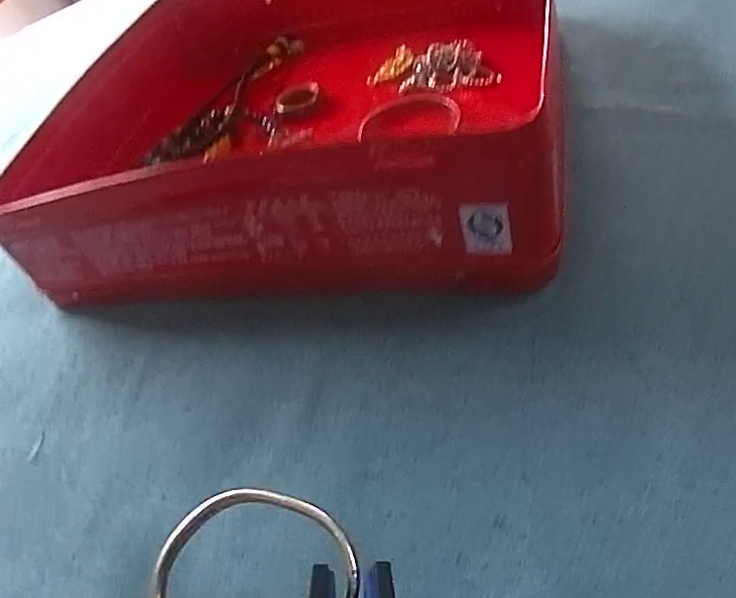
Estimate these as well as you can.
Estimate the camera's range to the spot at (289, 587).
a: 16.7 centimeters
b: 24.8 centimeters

a

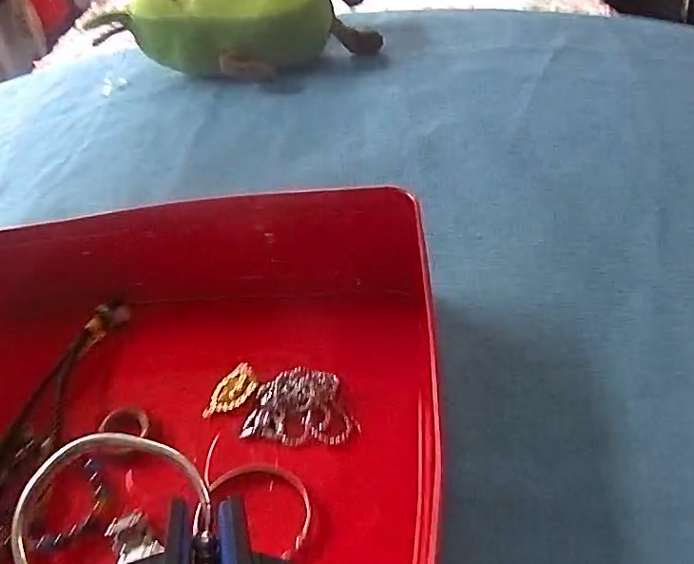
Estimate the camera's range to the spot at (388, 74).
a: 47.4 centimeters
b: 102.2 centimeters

a

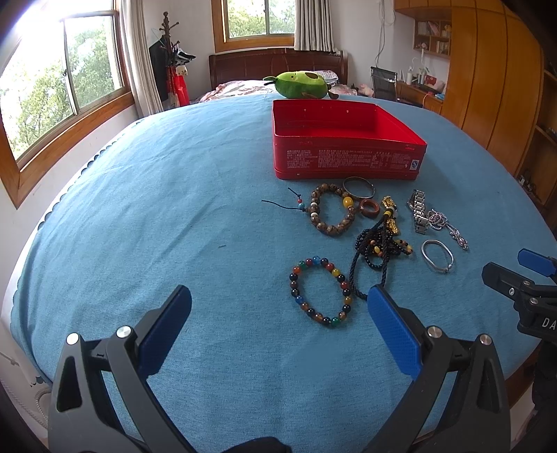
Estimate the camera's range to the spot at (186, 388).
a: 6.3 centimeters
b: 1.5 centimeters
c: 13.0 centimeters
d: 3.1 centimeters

c

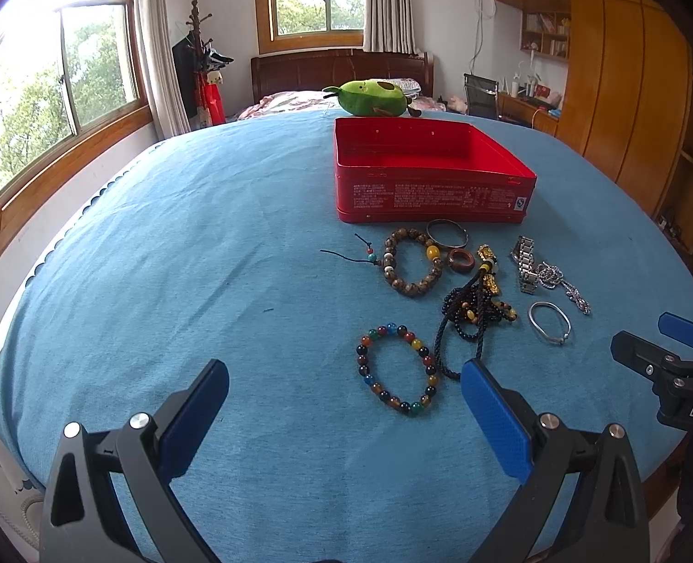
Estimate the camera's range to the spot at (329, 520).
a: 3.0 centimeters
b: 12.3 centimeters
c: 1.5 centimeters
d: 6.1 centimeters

b

